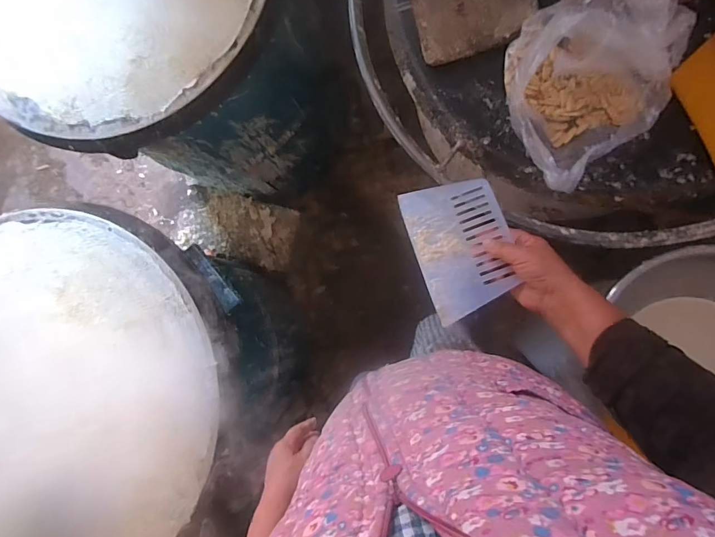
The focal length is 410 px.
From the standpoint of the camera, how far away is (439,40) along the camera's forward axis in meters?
0.572

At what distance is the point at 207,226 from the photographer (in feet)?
4.300

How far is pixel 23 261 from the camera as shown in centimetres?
73.5

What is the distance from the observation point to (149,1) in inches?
27.32

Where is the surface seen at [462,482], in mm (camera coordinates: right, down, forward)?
(58, 118, 219)

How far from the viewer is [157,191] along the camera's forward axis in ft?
5.111

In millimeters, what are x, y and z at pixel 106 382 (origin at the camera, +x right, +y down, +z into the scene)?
(-398, 184, 676)

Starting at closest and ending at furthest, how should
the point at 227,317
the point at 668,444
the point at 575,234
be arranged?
the point at 668,444 < the point at 575,234 < the point at 227,317

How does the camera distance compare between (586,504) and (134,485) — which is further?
(134,485)

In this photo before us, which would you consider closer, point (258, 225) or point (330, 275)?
point (258, 225)

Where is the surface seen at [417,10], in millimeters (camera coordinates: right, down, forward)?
(86, -359, 590)

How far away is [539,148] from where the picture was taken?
18.51 inches

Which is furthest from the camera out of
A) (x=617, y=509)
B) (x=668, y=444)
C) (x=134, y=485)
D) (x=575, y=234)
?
(x=134, y=485)

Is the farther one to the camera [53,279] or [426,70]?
[53,279]

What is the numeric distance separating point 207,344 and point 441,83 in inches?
20.87

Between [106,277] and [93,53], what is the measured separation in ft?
1.197

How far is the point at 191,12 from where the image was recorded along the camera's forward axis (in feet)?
2.251

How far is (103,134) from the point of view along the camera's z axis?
720mm

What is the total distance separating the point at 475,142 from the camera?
0.574 metres

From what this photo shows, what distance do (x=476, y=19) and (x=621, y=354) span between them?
18.44 inches

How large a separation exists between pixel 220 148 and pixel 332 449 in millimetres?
791

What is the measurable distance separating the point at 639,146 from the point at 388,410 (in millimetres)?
481

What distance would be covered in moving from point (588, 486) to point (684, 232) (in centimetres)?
50.7
